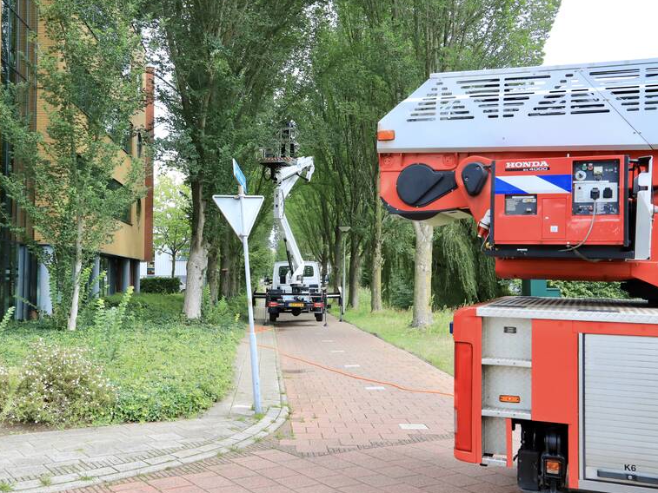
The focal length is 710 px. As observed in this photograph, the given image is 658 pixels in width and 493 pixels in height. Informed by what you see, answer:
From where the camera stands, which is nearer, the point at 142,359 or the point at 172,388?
the point at 172,388

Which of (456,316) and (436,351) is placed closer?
(456,316)

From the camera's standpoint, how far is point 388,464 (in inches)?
262

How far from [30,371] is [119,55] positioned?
28.4 feet

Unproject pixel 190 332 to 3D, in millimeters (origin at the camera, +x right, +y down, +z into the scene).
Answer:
(-3191, 1996, 16137)

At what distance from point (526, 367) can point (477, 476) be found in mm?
1978

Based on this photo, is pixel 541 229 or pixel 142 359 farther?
pixel 142 359

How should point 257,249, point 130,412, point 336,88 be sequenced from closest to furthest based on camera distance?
point 130,412 → point 336,88 → point 257,249

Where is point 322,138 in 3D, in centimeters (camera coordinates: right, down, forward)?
(-26, -388, 2532)

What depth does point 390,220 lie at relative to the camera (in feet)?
95.7

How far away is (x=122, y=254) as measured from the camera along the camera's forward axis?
3229cm

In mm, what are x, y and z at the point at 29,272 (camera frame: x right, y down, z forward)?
(-9375, 805, 21629)

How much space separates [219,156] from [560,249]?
15826mm

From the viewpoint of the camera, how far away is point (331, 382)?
11.8 metres

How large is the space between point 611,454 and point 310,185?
3354 cm

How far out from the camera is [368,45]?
889 inches

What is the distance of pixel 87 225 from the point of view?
14.8 m

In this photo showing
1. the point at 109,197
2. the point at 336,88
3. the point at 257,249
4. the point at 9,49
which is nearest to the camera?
the point at 109,197

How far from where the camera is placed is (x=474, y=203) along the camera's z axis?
546cm

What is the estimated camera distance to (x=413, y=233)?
27.7m

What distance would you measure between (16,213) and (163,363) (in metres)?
11.5

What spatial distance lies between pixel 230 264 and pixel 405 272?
913 centimetres

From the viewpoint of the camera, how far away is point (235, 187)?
21.2 meters
